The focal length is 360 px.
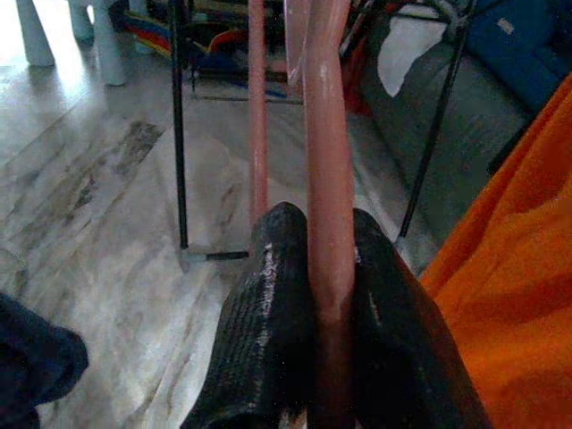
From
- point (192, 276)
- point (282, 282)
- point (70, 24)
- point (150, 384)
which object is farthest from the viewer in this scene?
point (70, 24)

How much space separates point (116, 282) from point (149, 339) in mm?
146

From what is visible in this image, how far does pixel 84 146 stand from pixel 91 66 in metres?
0.395

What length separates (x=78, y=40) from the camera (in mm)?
1291

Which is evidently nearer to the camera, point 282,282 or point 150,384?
point 282,282

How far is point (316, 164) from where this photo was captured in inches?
2.59

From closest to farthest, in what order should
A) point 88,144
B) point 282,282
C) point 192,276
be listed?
point 282,282, point 192,276, point 88,144

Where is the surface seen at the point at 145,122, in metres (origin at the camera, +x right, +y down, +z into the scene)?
(-0.420, -0.262, 1.088)

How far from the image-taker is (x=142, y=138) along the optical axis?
3.421 ft

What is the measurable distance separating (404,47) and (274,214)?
0.991 m

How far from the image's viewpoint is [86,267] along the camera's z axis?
0.776 meters

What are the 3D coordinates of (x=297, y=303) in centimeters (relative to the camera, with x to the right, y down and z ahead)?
(0.2, 1.5, 5.8)

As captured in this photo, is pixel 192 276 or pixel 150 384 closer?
pixel 150 384

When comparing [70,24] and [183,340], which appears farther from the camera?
[70,24]

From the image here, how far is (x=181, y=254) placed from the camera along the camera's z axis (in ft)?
2.733

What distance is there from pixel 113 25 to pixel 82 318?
33.15 inches

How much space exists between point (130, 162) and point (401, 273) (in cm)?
102.8

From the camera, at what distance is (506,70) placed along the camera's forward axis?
753 millimetres

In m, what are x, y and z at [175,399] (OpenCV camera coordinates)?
(-0.196, 0.336, 0.649)

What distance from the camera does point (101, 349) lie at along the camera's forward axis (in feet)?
2.226

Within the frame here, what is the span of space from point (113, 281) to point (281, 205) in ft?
2.585

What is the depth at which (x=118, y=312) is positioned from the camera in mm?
728

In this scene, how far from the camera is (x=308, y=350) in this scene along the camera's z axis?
0.059 meters
